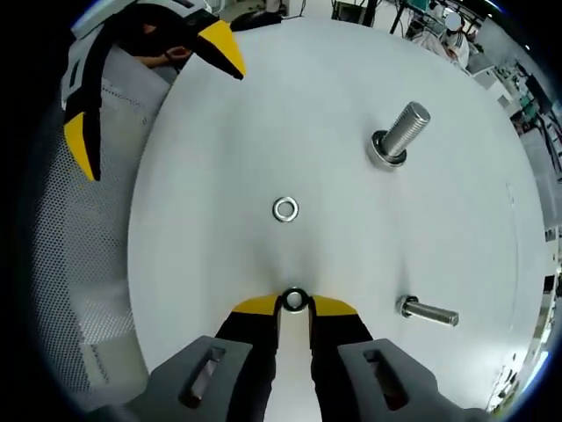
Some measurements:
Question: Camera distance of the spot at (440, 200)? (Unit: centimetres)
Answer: 13.6 cm

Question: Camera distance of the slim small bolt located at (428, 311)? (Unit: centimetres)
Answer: 8.4 cm

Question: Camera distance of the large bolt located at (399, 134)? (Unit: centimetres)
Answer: 10.4 cm

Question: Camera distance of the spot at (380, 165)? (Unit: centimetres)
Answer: 13.8 cm

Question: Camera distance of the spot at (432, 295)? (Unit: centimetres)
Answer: 11.6 cm

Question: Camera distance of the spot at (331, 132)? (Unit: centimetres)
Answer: 14.9 cm

